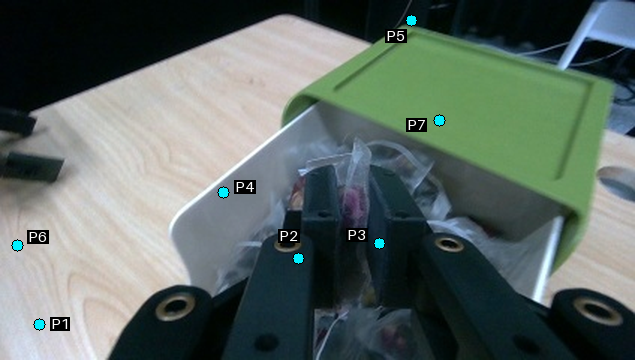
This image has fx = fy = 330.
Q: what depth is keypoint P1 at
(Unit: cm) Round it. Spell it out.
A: twenty-two centimetres
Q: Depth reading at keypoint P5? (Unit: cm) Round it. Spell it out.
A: one hundred forty-two centimetres
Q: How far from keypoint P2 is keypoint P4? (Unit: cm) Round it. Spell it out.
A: ten centimetres
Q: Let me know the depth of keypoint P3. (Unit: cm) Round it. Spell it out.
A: eight centimetres
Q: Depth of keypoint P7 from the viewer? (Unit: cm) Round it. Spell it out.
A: seventeen centimetres
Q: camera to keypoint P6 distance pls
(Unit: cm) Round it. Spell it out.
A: twenty-six centimetres
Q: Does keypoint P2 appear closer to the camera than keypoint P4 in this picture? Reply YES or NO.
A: YES
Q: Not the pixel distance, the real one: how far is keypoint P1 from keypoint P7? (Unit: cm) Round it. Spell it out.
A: twenty-eight centimetres
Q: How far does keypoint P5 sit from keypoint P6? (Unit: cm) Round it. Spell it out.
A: one hundred fifty-three centimetres
